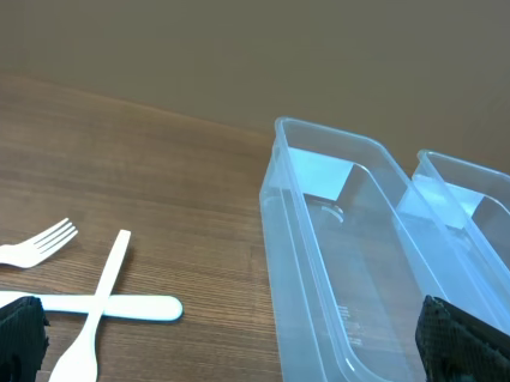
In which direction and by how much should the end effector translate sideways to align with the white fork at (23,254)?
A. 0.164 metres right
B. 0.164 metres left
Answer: B
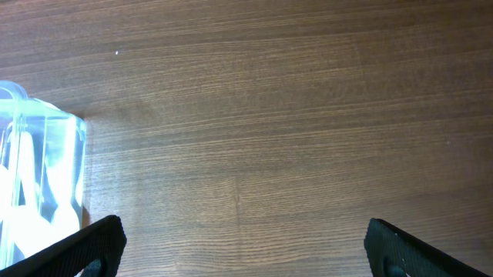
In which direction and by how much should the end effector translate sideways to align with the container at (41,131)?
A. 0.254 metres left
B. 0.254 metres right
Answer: A
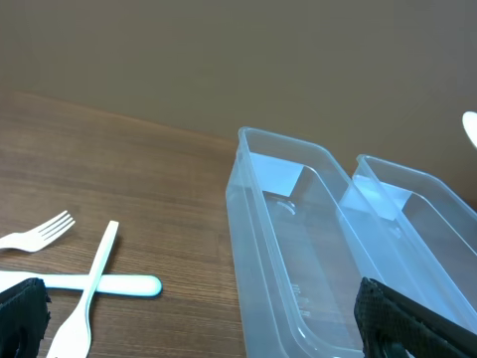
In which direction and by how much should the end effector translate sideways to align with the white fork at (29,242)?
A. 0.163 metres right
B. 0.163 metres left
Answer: B
